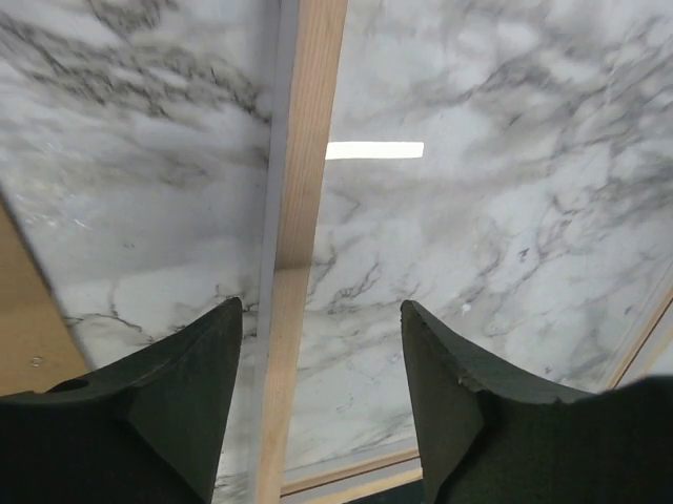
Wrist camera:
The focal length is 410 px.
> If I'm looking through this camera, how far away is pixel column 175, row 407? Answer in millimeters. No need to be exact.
88
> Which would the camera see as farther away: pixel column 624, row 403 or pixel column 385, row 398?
pixel column 385, row 398
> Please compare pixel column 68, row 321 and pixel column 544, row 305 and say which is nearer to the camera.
pixel column 68, row 321
